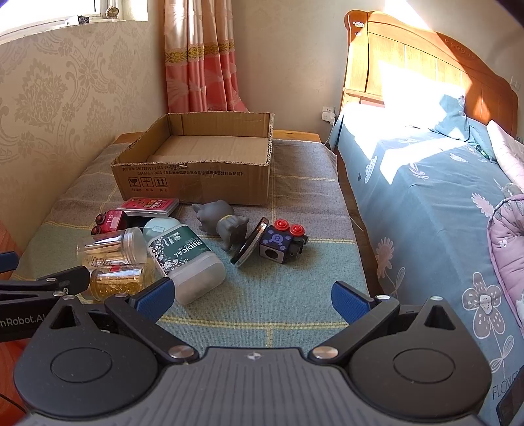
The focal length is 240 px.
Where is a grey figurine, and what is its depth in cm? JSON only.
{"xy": [217, 218], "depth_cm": 31.2}
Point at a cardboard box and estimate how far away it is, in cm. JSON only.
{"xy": [192, 163], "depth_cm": 32.9}
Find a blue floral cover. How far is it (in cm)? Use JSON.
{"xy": [426, 193], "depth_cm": 61.3}
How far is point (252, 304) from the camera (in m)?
0.266
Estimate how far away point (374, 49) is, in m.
1.011
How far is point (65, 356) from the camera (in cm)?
4.3
